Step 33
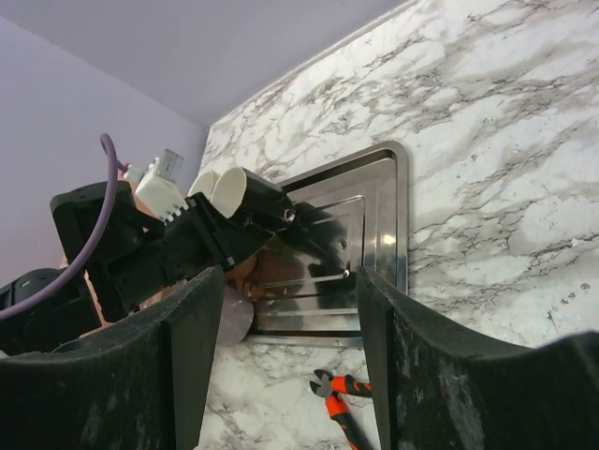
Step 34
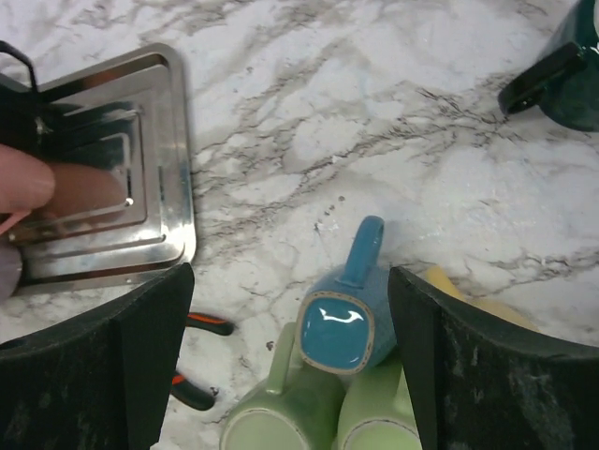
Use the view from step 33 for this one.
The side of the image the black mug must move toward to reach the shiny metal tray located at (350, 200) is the right.
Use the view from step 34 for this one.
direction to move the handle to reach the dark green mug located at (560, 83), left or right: right
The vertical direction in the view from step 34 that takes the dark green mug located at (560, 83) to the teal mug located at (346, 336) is down.
